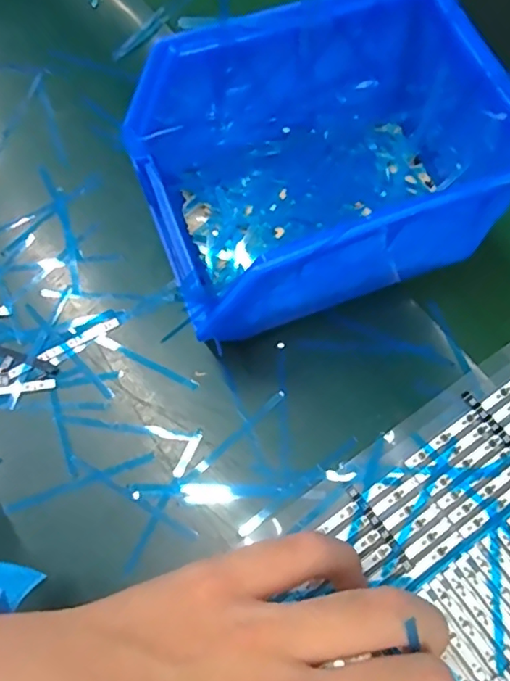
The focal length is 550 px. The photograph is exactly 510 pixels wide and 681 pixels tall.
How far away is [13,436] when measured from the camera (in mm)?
234

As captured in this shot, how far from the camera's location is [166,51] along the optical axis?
21.9 centimetres

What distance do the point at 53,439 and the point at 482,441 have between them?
17.7 cm

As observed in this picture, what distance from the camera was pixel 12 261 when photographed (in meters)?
0.27

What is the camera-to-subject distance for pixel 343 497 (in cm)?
21.5

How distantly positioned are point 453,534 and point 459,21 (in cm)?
19.8

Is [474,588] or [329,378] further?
[329,378]

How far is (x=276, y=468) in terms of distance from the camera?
8.77 inches

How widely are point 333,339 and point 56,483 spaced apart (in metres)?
0.13

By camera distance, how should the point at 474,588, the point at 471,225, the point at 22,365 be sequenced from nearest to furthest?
the point at 474,588 < the point at 471,225 < the point at 22,365

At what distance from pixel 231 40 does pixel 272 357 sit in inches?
4.98

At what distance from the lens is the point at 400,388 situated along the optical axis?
0.23 m

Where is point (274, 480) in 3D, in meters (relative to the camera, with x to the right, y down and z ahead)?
(0.008, 0.057, 0.221)

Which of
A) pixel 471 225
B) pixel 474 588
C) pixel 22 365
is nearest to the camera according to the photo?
pixel 474 588

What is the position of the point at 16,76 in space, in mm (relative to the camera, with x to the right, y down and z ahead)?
(-130, -144, 315)

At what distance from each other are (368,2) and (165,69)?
0.09m

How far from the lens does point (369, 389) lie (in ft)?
0.77

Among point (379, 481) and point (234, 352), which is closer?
point (379, 481)

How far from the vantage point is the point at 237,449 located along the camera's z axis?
227 millimetres

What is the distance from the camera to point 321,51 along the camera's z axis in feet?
0.77

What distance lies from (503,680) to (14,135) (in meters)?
0.33

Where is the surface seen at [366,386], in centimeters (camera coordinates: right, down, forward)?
(4.8, 2.0, 23.4)
